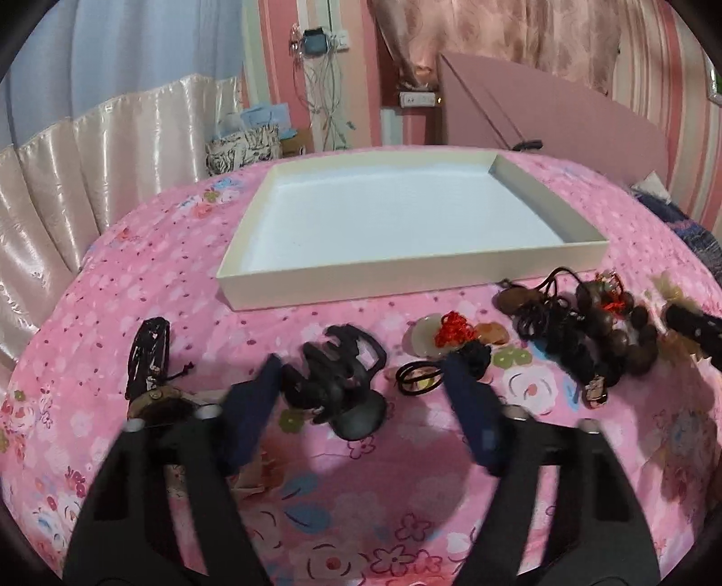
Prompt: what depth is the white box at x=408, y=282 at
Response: The depth is 0.186 metres.

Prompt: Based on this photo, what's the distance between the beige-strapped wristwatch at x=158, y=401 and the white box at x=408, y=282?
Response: Close to 0.167 metres.

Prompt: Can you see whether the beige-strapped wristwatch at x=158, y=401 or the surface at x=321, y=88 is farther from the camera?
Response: I think the surface at x=321, y=88.

